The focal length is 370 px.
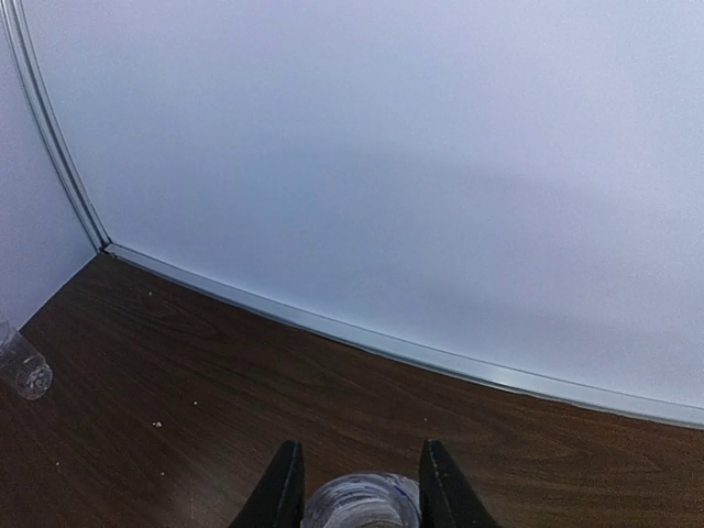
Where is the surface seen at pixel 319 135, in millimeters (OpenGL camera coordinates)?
(-30, 101, -286)

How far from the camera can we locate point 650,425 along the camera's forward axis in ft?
0.897

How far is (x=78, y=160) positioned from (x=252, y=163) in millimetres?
403

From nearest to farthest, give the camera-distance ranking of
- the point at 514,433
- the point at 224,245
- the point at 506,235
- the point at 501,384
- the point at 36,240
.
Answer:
the point at 506,235 → the point at 514,433 → the point at 501,384 → the point at 224,245 → the point at 36,240

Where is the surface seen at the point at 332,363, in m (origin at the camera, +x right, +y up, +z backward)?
(-0.026, -0.105, -0.377)

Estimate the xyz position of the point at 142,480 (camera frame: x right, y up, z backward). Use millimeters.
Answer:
(-206, -209, -273)

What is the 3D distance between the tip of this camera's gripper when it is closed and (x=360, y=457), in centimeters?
23.5

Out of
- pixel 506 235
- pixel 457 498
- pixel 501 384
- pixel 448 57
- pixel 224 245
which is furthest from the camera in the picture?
pixel 224 245

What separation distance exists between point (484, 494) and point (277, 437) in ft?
0.628

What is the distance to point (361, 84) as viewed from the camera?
245mm

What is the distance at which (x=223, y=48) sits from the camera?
0.267 metres

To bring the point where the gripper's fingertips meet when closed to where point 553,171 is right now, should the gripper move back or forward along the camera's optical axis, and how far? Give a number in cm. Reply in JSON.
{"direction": "forward", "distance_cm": 13.2}

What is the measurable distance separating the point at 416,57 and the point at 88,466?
1.552 ft

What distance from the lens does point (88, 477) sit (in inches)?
10.49

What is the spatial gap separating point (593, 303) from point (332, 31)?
0.967ft

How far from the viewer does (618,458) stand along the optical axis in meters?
0.258

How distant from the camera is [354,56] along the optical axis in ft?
0.765

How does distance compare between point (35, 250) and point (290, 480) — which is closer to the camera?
point (290, 480)

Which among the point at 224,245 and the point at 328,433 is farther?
the point at 224,245

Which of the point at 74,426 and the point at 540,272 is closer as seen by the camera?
the point at 540,272

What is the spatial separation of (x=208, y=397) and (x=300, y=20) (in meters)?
0.355

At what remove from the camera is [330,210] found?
331 mm

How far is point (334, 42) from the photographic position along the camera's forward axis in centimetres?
23.2

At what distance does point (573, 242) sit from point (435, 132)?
0.433ft

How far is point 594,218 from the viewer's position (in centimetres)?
23.0

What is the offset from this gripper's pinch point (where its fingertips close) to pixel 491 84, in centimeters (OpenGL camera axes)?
(8.3, 16.7, -11.7)

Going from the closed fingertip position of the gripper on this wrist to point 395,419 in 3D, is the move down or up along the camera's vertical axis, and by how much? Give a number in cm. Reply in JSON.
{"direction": "down", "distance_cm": 9.1}
